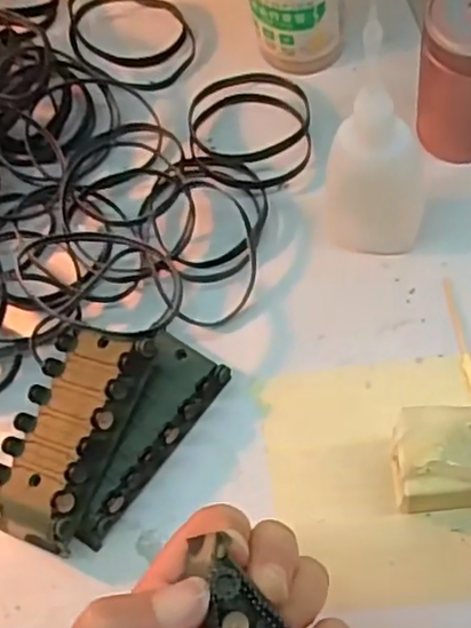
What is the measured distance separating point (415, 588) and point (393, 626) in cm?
1.8

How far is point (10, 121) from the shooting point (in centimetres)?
38.7

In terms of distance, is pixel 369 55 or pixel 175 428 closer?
pixel 175 428

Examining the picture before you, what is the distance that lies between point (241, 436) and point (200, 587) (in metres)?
0.13

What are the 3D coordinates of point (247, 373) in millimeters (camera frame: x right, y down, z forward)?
(6, 28, 321)

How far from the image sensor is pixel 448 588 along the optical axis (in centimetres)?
25.7

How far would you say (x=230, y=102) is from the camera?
0.39 meters

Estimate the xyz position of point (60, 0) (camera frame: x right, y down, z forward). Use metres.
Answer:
(-0.090, -0.163, 0.444)

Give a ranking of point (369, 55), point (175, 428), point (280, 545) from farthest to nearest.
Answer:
point (369, 55) > point (175, 428) > point (280, 545)

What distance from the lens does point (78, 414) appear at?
0.30 m

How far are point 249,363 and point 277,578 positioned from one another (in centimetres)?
14.7

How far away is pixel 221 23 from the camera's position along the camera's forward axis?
1.381 ft

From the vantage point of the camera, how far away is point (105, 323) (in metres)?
0.35

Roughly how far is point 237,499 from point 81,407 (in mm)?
77

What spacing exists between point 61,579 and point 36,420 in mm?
70

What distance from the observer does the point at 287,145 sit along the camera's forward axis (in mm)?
372

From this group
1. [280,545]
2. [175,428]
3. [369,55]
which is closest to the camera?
[280,545]

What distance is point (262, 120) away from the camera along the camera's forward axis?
0.38 meters

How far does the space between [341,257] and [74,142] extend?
15.5 centimetres

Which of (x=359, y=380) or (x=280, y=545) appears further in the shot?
(x=359, y=380)

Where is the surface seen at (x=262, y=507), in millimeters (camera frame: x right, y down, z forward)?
(11, 84, 290)

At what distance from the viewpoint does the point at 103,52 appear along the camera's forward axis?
42.4 cm
